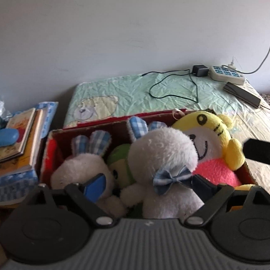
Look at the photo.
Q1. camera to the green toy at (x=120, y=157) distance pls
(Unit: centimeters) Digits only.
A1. 21.3

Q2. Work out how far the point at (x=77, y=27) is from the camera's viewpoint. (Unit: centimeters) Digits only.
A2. 42.8

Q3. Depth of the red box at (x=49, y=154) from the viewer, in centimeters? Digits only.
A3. 21.9

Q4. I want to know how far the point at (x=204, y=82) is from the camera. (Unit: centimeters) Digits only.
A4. 54.6

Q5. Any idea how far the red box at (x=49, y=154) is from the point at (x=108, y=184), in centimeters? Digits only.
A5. 12.1

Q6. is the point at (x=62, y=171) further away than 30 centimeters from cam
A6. no

